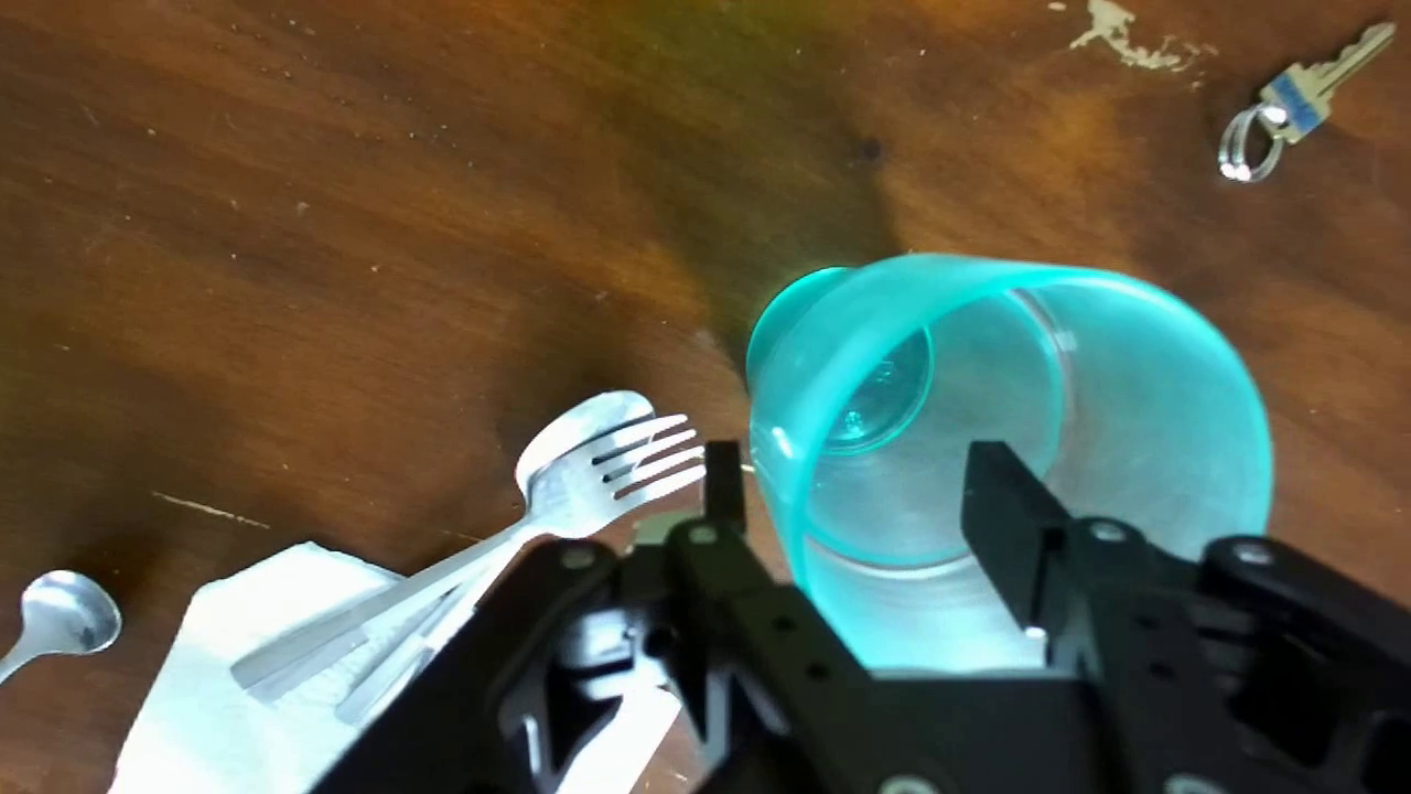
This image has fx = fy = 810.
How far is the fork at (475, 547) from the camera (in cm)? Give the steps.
Physical size ≈ 17.7 cm
Endpoints: (233, 673), (692, 436)
Apparent size = √((692 - 233)² + (673 - 436)²) = 517 px
Depth = focal length × physical size / apparent size = 810 × 17.7 / 517 = 27.7 cm
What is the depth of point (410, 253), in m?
0.25
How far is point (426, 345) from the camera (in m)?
0.26
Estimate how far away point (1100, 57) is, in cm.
25.7
